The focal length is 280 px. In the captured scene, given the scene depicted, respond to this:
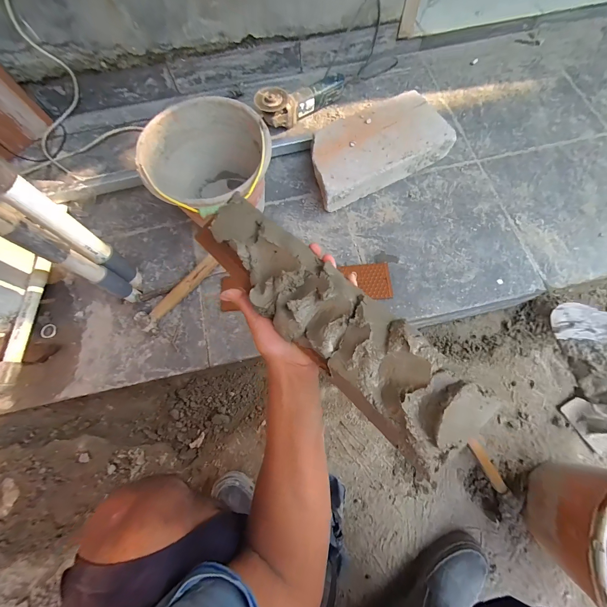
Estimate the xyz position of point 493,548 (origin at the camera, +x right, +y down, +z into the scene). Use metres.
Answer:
(0.388, 0.501, 0.570)

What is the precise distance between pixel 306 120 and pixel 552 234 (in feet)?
2.48

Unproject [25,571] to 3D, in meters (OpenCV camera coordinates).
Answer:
(-0.588, 0.566, 0.590)

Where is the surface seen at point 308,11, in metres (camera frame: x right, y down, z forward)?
(0.015, -0.837, 0.799)

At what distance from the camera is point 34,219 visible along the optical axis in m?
0.42

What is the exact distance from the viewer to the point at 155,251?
0.74m

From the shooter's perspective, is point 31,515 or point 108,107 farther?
point 108,107

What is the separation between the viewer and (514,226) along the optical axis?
72.0 cm

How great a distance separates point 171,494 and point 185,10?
1079 millimetres

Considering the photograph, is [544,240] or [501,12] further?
[501,12]

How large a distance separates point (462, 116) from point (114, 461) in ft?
4.35

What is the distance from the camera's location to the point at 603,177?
29.95 inches

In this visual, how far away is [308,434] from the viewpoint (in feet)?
1.00

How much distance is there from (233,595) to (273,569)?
5.4 centimetres

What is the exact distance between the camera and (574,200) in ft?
2.43

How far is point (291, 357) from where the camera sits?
0.31 meters

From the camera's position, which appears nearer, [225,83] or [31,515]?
[31,515]

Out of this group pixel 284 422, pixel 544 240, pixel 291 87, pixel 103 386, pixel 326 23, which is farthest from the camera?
pixel 291 87

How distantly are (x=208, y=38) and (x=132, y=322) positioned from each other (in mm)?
826

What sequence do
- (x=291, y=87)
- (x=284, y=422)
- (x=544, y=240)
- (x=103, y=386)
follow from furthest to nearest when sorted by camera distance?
(x=291, y=87), (x=544, y=240), (x=103, y=386), (x=284, y=422)

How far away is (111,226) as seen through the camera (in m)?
0.76

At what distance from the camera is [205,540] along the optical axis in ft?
0.91

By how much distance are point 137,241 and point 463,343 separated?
2.945 feet
